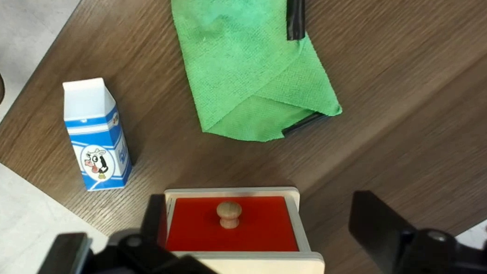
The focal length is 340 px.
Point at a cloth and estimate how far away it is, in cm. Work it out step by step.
Pixel: (244, 70)
Endpoints: (187, 80), (312, 45)
Span in pixels = sqrt((312 - 187)**2 + (80 - 45)**2) = 130 px
Actual span ~ 11.2 cm
Depth = focal length * actual span / span in pixels = 340 * 11.2 / 130 = 29.3 cm
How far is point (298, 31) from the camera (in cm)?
28.1
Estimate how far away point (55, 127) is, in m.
0.36
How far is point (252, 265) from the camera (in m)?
0.28
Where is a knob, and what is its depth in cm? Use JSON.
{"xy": [229, 209], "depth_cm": 31.7}
